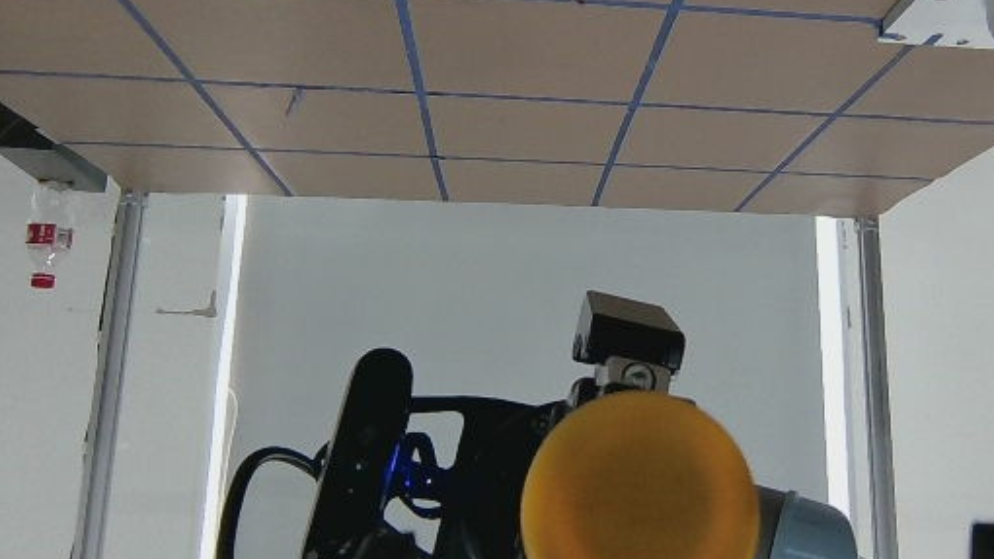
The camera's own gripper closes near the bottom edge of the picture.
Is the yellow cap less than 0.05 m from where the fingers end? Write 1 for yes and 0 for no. 0
